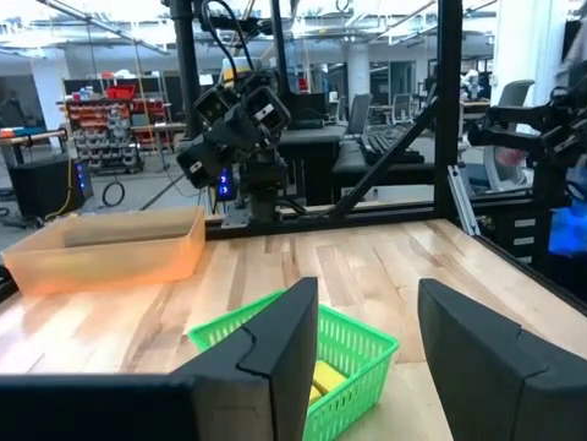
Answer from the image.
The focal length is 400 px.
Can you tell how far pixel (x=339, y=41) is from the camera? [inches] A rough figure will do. About 120 in.
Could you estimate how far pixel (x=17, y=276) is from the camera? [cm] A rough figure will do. About 49 cm.
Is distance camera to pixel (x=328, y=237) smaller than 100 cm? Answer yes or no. yes
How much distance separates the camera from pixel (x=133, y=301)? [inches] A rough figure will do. Approximately 17 in.
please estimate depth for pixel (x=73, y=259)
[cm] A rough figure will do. It's 49 cm away.
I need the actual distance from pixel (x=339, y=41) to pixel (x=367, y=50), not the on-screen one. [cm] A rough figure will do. They're about 23 cm apart.
